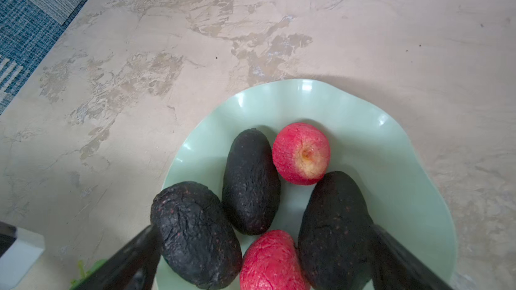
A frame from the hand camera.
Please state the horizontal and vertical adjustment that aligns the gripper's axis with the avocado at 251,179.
Left by 0.9 cm, down by 4.2 cm
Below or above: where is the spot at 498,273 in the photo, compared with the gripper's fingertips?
Below
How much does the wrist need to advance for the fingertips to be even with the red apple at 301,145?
9.3 cm
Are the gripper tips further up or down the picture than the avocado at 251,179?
Down
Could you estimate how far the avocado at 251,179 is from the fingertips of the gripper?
9.5 cm
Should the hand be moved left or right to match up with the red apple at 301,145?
Right
